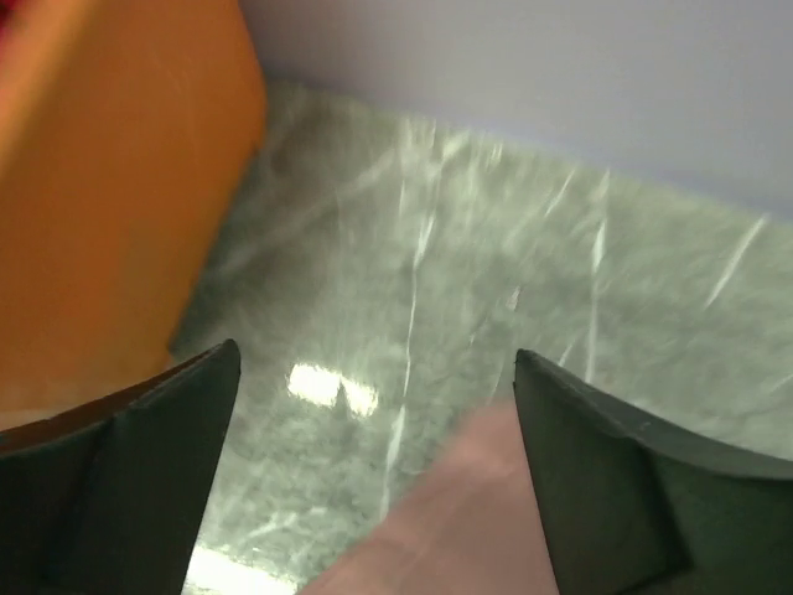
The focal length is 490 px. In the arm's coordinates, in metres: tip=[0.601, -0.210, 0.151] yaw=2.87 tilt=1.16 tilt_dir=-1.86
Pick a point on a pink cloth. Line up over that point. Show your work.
Pink cloth: at (471, 521)
Going straight down, the gripper lands at: (377, 393)
Error right in the image ≈ 0.049 m
Error up in the image ≈ -0.064 m
Image right, in the arm's axes = (cos(yaw), sin(yaw)) = (cos(2.87), sin(2.87)) = (-0.963, 0.268)
Image up, in the arm's axes = (-sin(yaw), cos(yaw)) = (-0.268, -0.963)
Move = error right × image right + error up × image up = 0.049 × (-0.963, 0.268) + (-0.064) × (-0.268, -0.963) = (-0.030, 0.075) m
Goal = tip + move = (0.601, -0.210) + (-0.030, 0.075) = (0.571, -0.135) m
Distance to move = √((-0.030)² + 0.075²) = 0.081 m
Lined up already (within 0.02 m)? 0.081 ≥ 0.02, so no
